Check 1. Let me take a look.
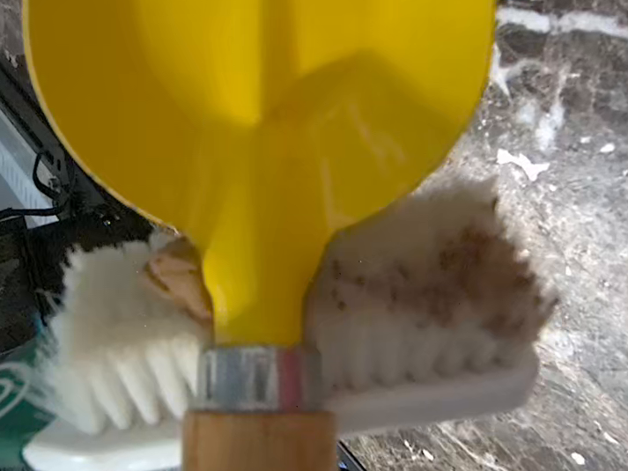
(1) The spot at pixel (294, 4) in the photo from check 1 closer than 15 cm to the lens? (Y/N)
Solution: Y
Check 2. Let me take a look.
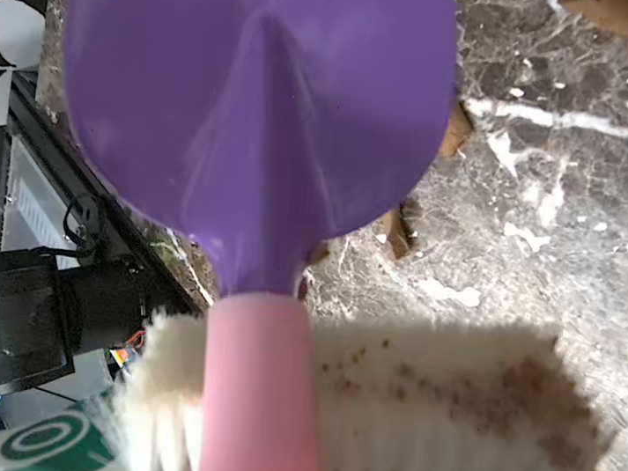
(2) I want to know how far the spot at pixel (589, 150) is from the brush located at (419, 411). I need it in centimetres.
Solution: 16.9 cm
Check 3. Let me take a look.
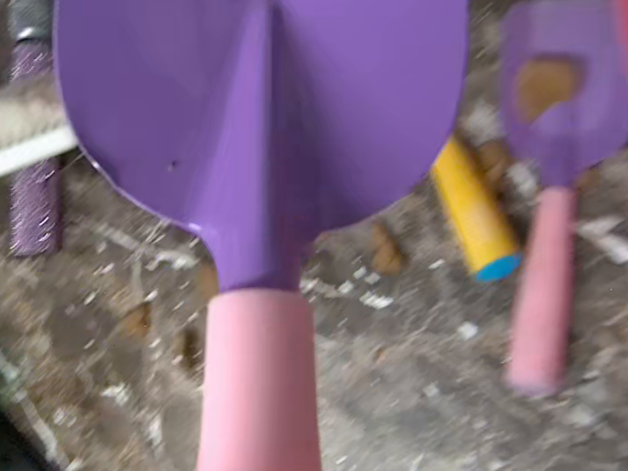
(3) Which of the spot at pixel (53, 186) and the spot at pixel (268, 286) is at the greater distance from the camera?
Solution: The spot at pixel (53, 186)
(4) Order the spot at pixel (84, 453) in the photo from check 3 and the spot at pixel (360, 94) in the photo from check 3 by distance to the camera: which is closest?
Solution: The spot at pixel (360, 94) in the photo from check 3
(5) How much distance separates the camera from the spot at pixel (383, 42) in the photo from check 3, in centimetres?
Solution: 10.7 cm
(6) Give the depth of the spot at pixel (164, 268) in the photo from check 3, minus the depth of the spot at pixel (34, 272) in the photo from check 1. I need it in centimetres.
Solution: 8.4 cm
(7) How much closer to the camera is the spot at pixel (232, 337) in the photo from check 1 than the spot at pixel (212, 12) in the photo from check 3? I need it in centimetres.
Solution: 2.0 cm
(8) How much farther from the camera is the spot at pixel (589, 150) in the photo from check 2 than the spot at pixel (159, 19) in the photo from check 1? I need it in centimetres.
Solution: 14.8 cm
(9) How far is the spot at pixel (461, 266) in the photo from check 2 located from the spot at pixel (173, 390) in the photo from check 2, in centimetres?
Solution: 20.2 cm
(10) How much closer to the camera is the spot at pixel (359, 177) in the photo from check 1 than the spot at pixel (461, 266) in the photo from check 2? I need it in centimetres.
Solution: 18.5 cm
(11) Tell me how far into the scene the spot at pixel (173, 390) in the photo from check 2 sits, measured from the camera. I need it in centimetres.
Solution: 9.9 cm
